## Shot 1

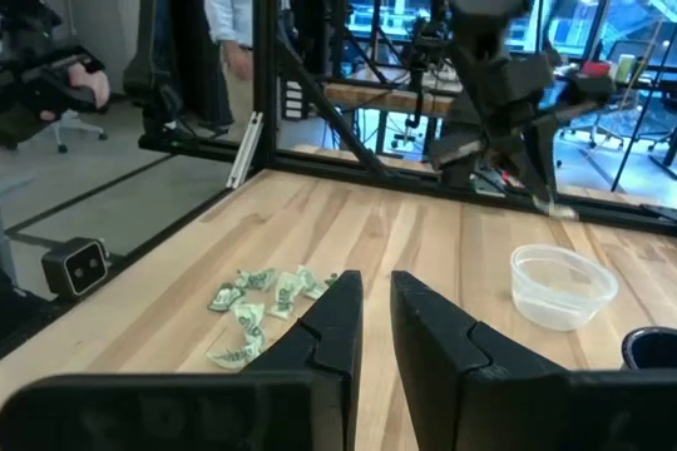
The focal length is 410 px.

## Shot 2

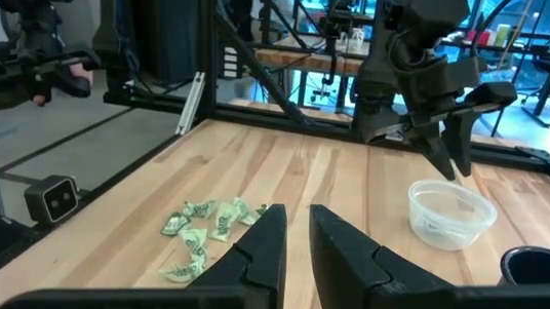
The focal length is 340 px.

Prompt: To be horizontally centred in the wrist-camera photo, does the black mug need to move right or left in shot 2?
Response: left

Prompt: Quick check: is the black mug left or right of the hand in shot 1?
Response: right

